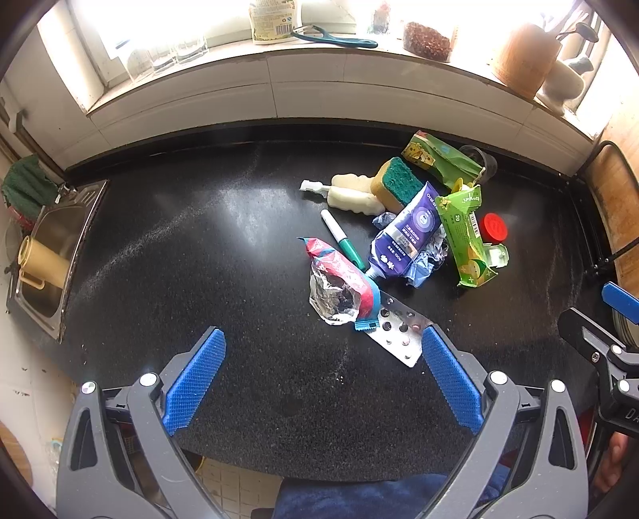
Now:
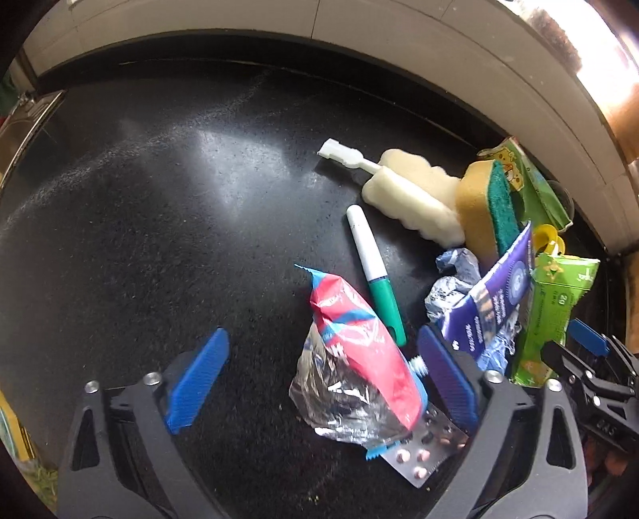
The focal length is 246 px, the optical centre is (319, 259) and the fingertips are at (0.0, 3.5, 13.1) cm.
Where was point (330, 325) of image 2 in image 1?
[317, 258]
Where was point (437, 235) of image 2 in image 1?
[370, 211]
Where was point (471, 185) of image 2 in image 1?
[377, 178]
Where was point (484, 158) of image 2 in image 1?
[403, 154]
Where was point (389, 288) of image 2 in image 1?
[349, 243]
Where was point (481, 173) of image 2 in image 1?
[383, 169]
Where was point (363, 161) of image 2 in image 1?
[322, 186]
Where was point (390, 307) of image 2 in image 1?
[352, 252]
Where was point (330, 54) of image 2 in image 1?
[292, 125]
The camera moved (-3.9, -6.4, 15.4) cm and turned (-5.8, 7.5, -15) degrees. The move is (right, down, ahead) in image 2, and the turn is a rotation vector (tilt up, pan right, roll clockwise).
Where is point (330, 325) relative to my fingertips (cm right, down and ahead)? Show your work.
In image 1: (317, 258)
Lens distortion: small
Without the rotation = (317, 258) rotated by (5.8, -7.5, 15) degrees = (288, 228)
Shift in y = 228 − 325 = -97 px
Pixels from centre = 228 − 259 = -31 px
Depth = (focal length × move down − pixels from centre × move ahead) ÷ shift = (246 × (-6.4) − (-31) × 15.4) ÷ (-97) = (-1574.4 − (-477.4)) ÷ (-97) = -1097 ÷ (-97) = 11.3 cm
Right of the camera = (x − centre x) × depth ÷ focal length = (330 − 319) × 11.3 ÷ 246 = 0.5 cm
Down from the camera = (y − centre y) × depth ÷ focal length = (325 − 259) × 11.3 ÷ 246 = 3.0 cm
From the fingertips = (right, down, depth) − fingertips = (0.5, 3.0, 11.3) − (0.0, 3.5, 13.1) = (0.5, -0.5, -1.8) cm
If I closed now, would that point be between the fingertips? yes
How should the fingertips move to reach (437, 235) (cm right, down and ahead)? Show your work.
In image 1: (370, 211)
Lens distortion: too large to triangulate
Depth ≈ 15.9 cm
Right of the camera ≈ 8.3 cm
Down from the camera ≈ -1.7 cm
From the fingertips = (right, down, depth) − fingertips = (8.3, -1.7, 15.9) − (0.0, 3.5, 13.1) = (8.3, -5.2, 2.8) cm
If I closed now, would that point be between the fingertips? no
